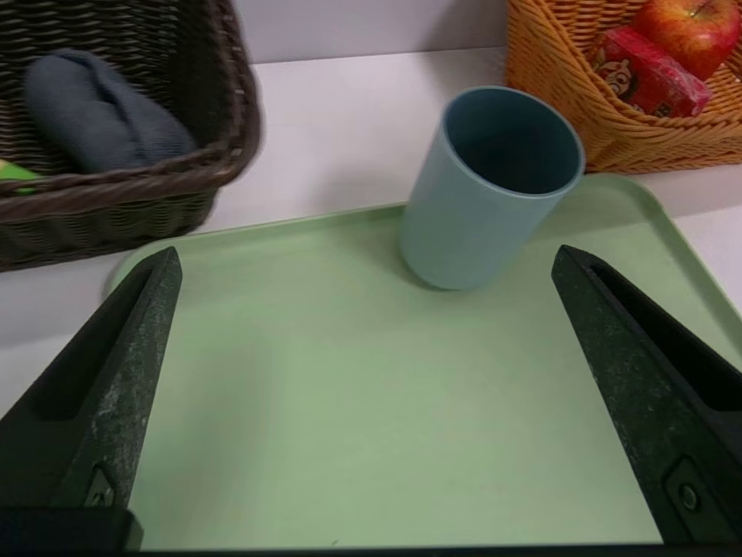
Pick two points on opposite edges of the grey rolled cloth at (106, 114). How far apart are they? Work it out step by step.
Physical size ≈ 5.6 cm
Edge pixels: (72, 156), (131, 85)
Size in the image = √((131 − 72)² + (156 − 85)²) = 92 px
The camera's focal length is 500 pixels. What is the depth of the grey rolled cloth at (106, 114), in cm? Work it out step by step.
Depth = focal length × physical size / size in the image = 500 × 5.6 / 92 = 30.4 cm
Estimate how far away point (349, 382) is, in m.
0.279
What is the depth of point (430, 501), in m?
0.252
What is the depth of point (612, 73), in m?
0.393
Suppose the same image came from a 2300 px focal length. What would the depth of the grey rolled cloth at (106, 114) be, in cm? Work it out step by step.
Depth = focal length × physical size / size in the image = 2300 × 5.6 / 92 = 140.0 cm
